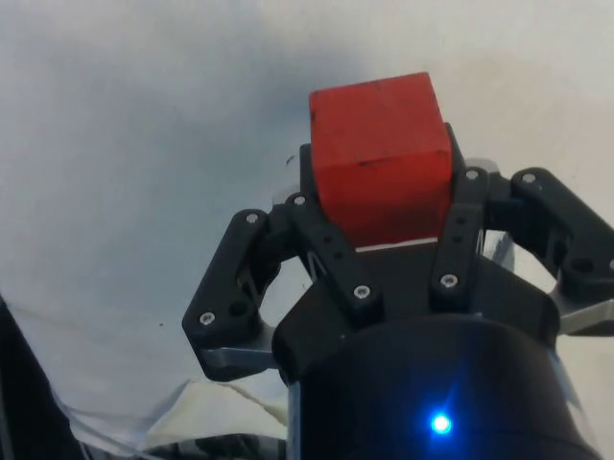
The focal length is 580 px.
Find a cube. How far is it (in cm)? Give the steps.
Position in the image: (381, 154)
Opposite edges: (313, 174), (452, 151)
Apparent size = sqrt((452 - 313)^2 + (174 - 151)^2) = 141 px
Real size: about 4.1 cm
Depth = focal length * real size / apparent size = 580 * 4.1 / 141 = 16.9 cm
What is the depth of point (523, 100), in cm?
33.0
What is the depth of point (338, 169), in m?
0.17
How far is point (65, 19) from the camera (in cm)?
30.4
